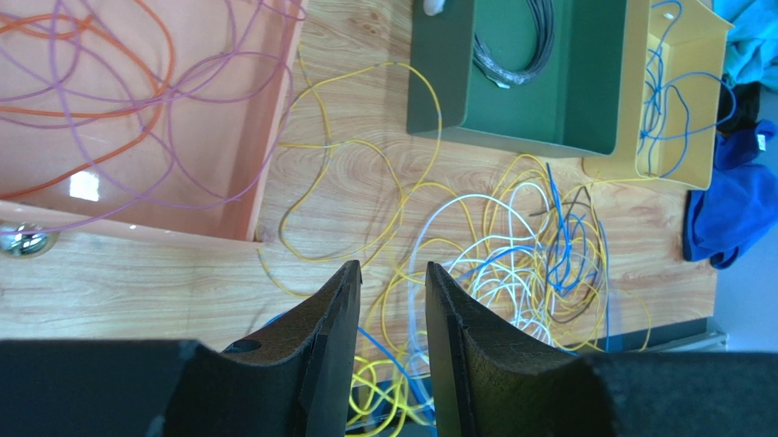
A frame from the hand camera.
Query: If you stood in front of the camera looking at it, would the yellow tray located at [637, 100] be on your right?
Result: no
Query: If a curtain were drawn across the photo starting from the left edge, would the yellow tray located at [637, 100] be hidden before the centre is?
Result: no
